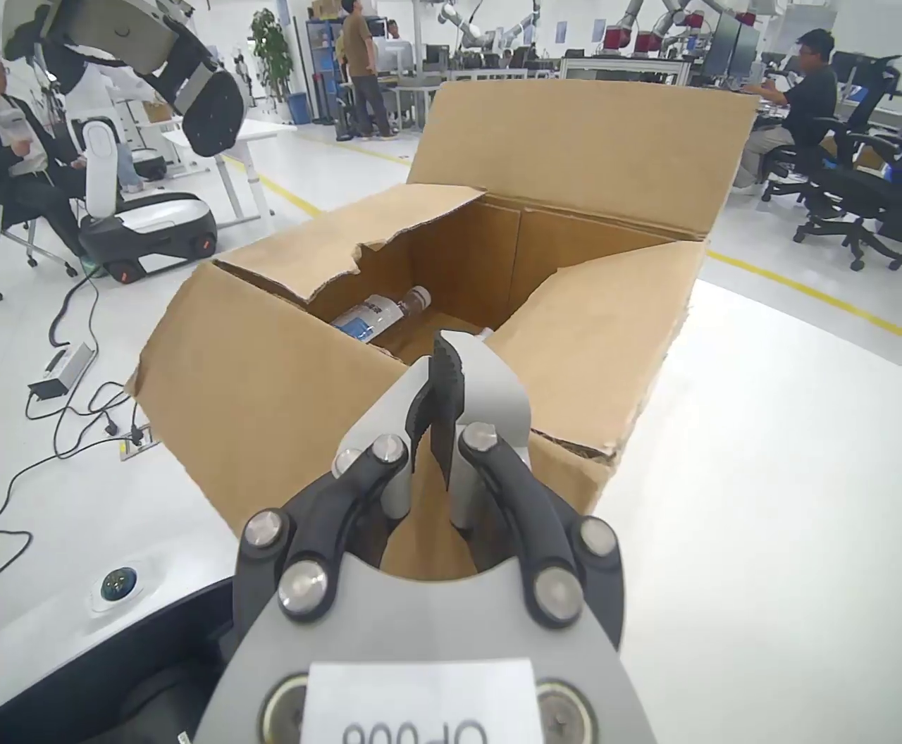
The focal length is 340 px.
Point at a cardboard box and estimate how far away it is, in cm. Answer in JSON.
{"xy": [555, 220], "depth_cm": 29.5}
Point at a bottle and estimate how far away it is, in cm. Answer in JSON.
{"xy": [377, 313], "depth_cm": 35.4}
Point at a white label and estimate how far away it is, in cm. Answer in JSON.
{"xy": [465, 701], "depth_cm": 4.6}
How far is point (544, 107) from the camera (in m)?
0.294
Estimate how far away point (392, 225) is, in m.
0.266
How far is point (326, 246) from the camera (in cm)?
24.3
